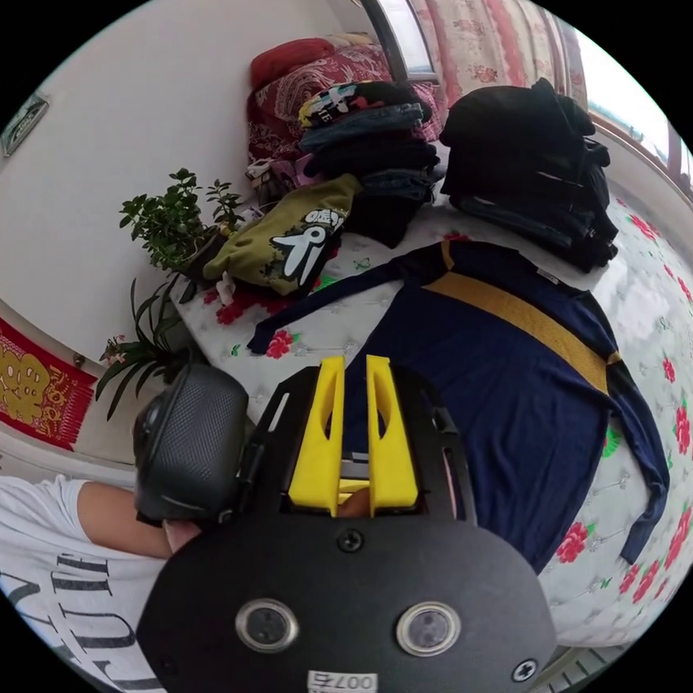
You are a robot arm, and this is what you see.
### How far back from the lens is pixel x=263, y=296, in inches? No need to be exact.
26 inches

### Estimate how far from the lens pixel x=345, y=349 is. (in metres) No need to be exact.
0.49 metres

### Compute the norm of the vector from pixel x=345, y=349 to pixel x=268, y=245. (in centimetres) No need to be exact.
31 centimetres

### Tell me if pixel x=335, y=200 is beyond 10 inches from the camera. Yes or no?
yes

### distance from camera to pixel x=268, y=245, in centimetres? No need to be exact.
50 centimetres

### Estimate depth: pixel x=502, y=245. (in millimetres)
505 millimetres

